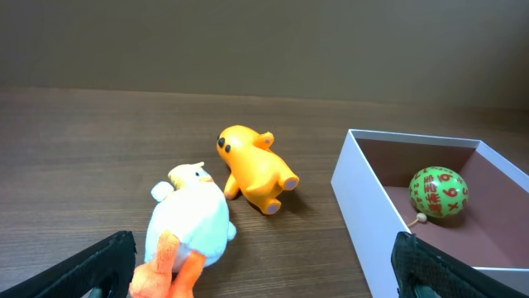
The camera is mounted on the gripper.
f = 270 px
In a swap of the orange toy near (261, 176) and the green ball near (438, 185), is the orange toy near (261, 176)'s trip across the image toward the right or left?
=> right
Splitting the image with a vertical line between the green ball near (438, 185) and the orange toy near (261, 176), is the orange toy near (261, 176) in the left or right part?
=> left
